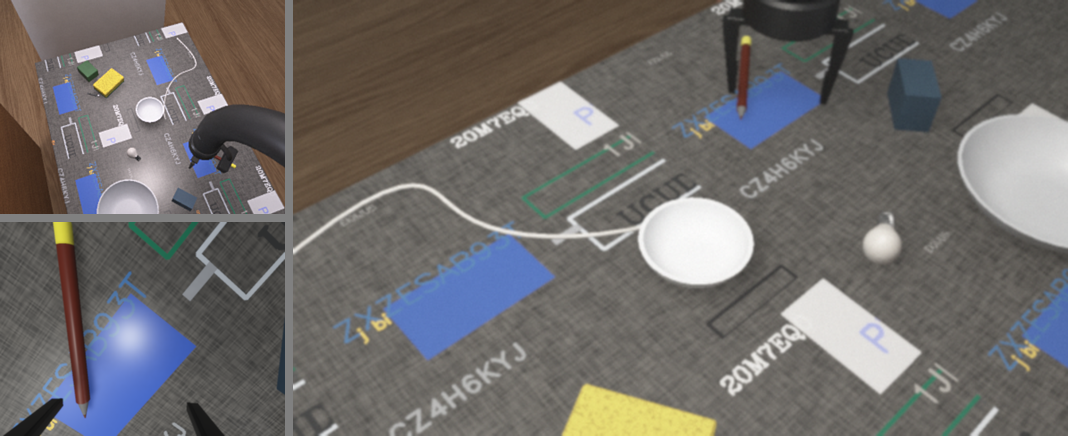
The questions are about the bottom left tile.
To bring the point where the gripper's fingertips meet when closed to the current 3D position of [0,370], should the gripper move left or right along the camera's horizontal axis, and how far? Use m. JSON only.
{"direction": "left", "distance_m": 0.090}

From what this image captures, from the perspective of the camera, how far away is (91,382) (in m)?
0.12

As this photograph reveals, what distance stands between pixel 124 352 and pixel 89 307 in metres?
0.04

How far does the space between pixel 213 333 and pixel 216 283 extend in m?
0.03

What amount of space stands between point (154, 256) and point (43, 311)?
0.266ft

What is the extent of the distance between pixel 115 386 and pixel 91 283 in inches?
2.94

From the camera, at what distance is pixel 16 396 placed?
123 mm

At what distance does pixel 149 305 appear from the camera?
0.364 ft

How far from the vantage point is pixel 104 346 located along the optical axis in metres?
0.12

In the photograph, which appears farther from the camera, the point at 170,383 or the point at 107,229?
the point at 170,383

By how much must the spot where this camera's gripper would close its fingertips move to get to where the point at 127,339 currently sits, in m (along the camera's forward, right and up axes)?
(0.011, 0.001, 0.040)

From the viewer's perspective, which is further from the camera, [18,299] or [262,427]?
[262,427]

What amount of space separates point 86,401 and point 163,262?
4.20 inches

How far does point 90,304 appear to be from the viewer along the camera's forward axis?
0.11 m

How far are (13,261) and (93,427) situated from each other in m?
0.13

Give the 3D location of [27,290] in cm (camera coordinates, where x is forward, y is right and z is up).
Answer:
(10.8, -7.5, 2.5)

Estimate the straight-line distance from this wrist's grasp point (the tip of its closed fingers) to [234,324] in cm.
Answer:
9.0

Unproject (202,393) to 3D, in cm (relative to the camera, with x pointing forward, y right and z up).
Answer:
(12.5, 4.5, -4.8)

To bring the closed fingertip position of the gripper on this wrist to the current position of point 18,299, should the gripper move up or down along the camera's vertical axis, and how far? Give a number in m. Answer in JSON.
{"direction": "up", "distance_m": 0.066}

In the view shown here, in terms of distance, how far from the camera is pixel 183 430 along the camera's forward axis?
0.13 meters

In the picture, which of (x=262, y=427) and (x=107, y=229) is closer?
(x=107, y=229)

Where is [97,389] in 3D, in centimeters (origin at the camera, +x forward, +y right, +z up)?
(12.3, -3.3, -4.5)

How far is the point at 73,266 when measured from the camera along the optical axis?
0.10 metres

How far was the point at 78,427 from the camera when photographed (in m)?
0.13

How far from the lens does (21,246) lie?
0.10 m
